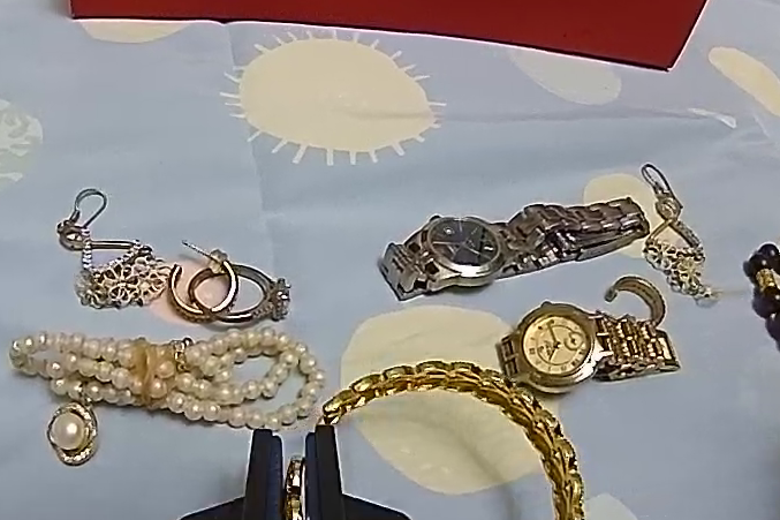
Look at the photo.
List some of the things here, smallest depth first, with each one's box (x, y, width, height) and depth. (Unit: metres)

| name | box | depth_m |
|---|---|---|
| pearl necklace | [9, 330, 314, 99] | 0.155 |
| gold wristwatch | [498, 277, 181, 117] | 0.164 |
| ring | [187, 261, 102, 64] | 0.172 |
| silver wristwatch | [380, 198, 269, 102] | 0.183 |

